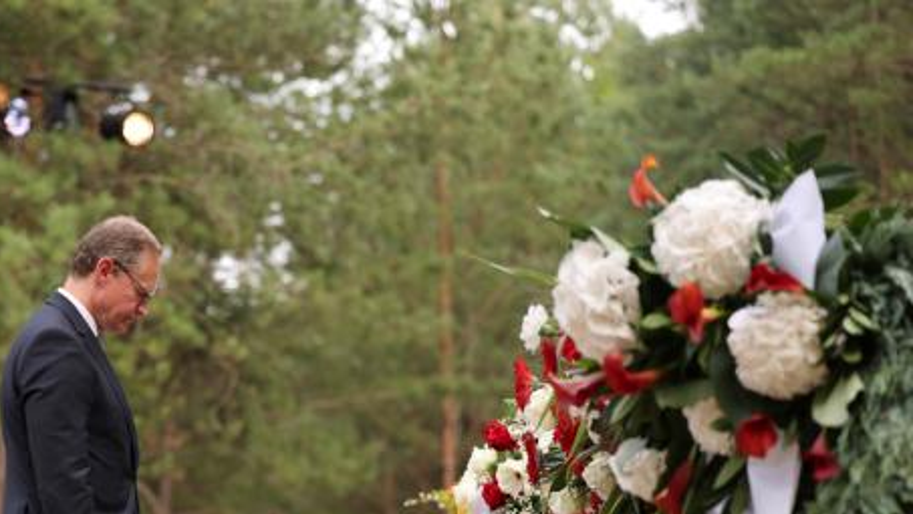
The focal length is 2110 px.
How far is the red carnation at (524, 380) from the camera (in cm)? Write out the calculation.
Opposite edges: (523, 358), (523, 409)
Real size ≈ 14.5 cm
Size in pixels = 409 − 358 = 51 px
Depth = focal length × real size / size in pixels = 2110 × 14.5 / 51 = 599.9 cm
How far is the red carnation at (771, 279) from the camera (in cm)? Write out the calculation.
Opposite edges: (745, 288), (802, 285)
Real size ≈ 10.3 cm
Size in pixels = √((802 − 745)² + (288 − 285)²) = 57 px
Depth = focal length × real size / size in pixels = 2110 × 10.3 / 57 = 381.3 cm
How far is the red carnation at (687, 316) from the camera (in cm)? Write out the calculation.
Opposite edges: (692, 283), (693, 342)
Real size ≈ 10.6 cm
Size in pixels = √((693 − 692)² + (342 − 283)²) = 59 px
Depth = focal length × real size / size in pixels = 2110 × 10.6 / 59 = 379.1 cm
